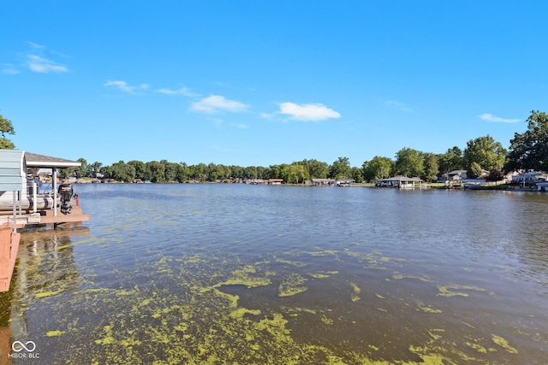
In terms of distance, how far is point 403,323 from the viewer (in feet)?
24.3

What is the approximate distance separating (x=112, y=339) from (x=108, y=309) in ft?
5.58

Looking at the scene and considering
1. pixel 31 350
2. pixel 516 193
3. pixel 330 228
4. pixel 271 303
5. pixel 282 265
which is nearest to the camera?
pixel 31 350

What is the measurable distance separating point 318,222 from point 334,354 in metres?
19.6

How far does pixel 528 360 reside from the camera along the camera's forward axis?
5.95 m

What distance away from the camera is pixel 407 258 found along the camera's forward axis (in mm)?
13734

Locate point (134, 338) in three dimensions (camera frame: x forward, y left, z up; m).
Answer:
(6.61, 2.98, -3.32)

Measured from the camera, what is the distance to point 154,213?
3142cm

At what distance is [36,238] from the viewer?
17016 millimetres

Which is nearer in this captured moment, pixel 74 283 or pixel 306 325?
pixel 306 325

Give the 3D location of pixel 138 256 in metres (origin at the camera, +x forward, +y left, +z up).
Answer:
(13.66, 5.97, -3.24)

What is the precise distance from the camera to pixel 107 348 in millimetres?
6207

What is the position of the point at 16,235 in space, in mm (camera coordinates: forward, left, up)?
(9836, 8153, -1682)

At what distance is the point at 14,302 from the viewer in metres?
8.34

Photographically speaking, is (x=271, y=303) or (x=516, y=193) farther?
(x=516, y=193)

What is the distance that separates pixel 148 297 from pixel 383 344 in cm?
637

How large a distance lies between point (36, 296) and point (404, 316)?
33.0ft

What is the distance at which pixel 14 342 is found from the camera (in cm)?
635

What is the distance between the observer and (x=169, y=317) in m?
7.61

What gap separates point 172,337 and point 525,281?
456 inches

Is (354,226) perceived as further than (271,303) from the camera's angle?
Yes

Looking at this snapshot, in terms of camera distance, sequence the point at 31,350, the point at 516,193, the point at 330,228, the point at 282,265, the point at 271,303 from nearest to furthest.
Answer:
the point at 31,350, the point at 271,303, the point at 282,265, the point at 330,228, the point at 516,193

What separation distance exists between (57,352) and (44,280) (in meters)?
5.35
